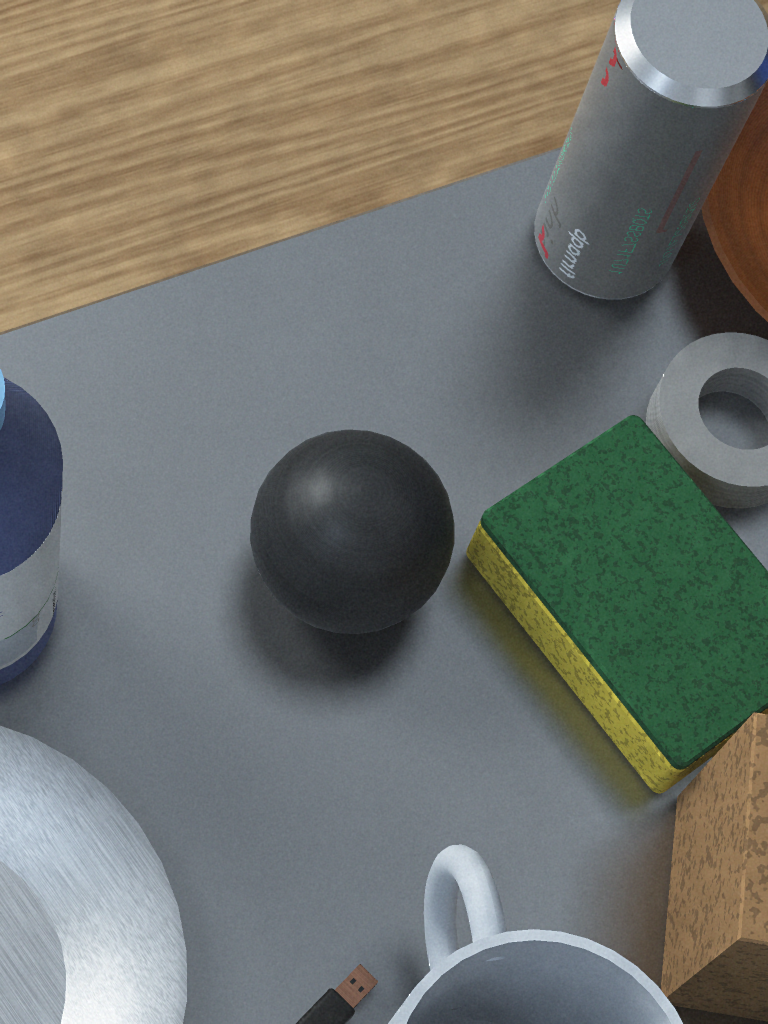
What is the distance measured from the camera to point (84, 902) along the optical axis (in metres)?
0.717

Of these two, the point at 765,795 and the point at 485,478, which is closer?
the point at 765,795

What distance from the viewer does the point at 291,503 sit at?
2.386ft

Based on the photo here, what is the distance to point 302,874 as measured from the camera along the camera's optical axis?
2.428 ft

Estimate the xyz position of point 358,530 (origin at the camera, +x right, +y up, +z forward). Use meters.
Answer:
(-0.008, -0.006, 0.720)

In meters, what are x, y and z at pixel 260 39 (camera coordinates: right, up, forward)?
(-0.105, 0.401, 1.961)

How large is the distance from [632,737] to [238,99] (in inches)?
49.89

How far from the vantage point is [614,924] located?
0.748m

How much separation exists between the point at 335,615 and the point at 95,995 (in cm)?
13.9

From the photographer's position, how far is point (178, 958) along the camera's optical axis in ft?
2.320

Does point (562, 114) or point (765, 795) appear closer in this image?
point (765, 795)

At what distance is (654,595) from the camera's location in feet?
2.493

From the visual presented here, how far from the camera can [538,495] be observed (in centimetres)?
76.8

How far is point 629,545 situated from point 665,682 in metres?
0.049

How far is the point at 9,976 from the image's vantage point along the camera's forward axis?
710 millimetres

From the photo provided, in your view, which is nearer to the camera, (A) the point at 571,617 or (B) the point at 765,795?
(B) the point at 765,795

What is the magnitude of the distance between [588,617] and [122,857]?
0.554ft
